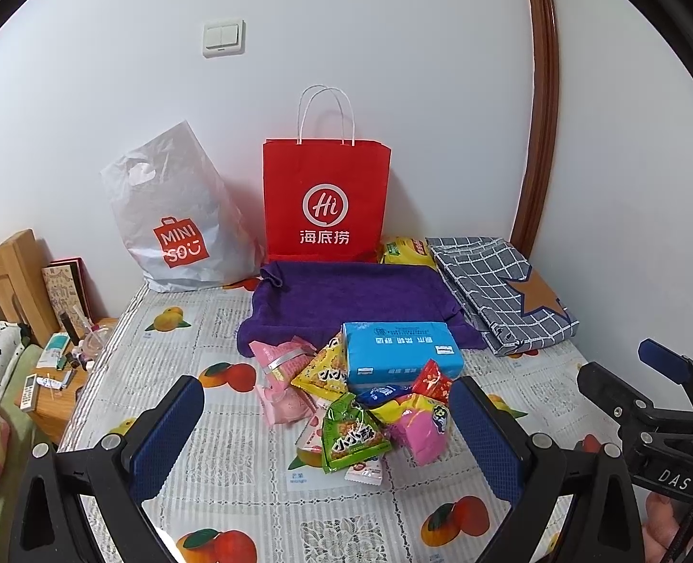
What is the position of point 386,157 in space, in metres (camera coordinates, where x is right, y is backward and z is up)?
(0.074, -0.498, 0.224)

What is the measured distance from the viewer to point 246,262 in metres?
0.564

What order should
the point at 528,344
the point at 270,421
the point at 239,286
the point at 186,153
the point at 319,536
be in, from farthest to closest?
the point at 239,286, the point at 528,344, the point at 186,153, the point at 270,421, the point at 319,536

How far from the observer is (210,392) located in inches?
13.33

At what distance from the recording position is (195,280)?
1.714 ft

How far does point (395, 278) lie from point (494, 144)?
18.17 inches

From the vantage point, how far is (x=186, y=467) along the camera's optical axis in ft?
0.789

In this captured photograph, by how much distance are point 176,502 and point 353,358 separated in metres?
0.269

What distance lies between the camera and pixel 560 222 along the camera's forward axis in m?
0.628

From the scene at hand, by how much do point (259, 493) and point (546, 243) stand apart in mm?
864

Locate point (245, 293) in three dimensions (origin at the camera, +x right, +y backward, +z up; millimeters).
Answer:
(-192, -539, -23)

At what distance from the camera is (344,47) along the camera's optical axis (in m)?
0.481

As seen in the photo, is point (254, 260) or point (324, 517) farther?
point (254, 260)

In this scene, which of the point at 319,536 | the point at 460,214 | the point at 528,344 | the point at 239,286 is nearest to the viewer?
the point at 319,536

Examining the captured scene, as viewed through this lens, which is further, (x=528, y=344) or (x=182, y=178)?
(x=528, y=344)

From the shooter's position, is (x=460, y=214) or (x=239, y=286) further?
(x=460, y=214)

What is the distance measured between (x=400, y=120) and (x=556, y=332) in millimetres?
555

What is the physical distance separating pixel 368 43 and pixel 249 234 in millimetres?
498

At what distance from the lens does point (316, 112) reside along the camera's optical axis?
55.2cm

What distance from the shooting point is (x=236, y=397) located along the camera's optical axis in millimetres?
341

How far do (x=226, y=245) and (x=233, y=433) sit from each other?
1.101ft

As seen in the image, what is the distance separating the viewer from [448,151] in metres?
0.640

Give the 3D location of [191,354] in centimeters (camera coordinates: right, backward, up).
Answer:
(-23.3, -39.1, -10.9)
